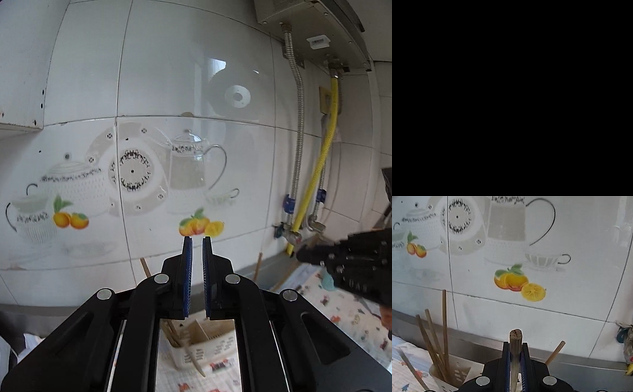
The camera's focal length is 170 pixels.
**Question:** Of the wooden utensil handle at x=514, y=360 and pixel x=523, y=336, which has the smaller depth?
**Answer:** The wooden utensil handle at x=514, y=360.

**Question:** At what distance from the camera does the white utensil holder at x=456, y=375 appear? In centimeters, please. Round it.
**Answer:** Around 33cm.

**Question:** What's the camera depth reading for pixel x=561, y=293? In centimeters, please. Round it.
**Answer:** Around 31cm.

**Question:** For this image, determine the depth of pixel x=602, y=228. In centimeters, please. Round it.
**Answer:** Around 24cm.

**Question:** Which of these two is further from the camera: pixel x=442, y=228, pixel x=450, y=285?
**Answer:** Pixel x=450, y=285.

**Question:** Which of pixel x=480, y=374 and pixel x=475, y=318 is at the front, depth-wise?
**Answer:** Pixel x=480, y=374.

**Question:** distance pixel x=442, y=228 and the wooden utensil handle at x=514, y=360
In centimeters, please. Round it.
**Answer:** Around 29cm.

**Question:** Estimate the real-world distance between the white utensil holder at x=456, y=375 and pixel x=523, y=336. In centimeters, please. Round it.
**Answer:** Around 17cm.

